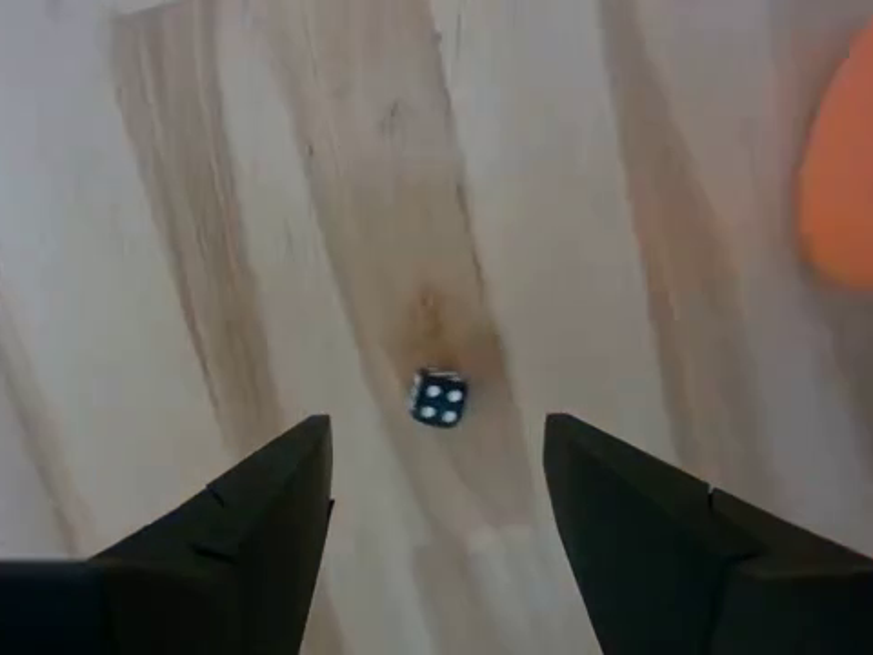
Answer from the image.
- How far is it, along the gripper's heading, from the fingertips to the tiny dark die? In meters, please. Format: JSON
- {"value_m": 0.048}
